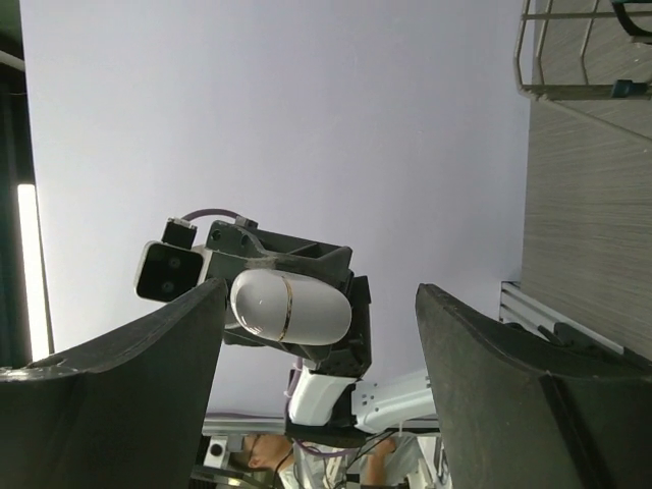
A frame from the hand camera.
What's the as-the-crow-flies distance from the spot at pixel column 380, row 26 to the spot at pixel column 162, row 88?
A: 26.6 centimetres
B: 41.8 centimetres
B
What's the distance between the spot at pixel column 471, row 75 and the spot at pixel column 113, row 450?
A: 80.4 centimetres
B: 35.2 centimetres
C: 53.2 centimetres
A
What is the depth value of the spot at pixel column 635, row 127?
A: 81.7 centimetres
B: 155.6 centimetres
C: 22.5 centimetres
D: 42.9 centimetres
D
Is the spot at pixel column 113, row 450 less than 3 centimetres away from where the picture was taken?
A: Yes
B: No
B
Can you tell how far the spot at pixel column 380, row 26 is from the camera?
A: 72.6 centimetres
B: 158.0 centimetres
A
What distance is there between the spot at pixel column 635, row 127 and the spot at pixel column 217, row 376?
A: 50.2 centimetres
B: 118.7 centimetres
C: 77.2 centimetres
C
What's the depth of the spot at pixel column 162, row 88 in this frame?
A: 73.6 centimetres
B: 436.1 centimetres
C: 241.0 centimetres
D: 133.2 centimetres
A
